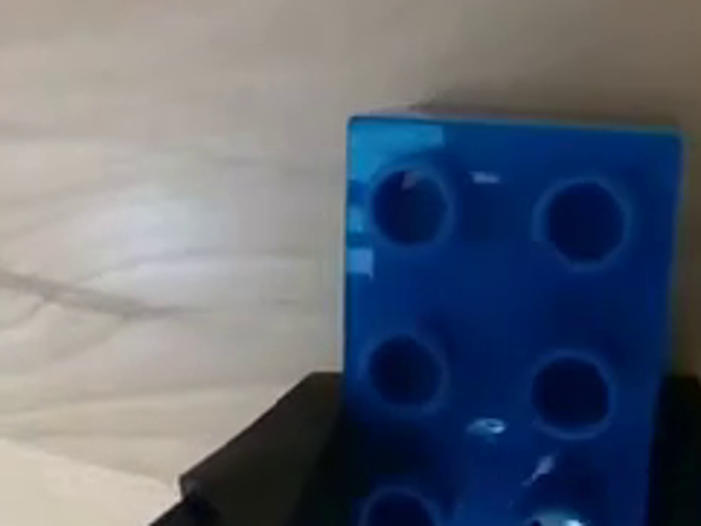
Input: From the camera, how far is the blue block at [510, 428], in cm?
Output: 6.8
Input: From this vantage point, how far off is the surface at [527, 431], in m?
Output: 0.068
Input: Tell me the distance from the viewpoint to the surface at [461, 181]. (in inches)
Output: 2.7
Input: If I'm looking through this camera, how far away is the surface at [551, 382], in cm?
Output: 6.7
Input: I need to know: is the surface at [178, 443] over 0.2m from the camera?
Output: no
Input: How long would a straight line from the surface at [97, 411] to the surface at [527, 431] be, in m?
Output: 0.056
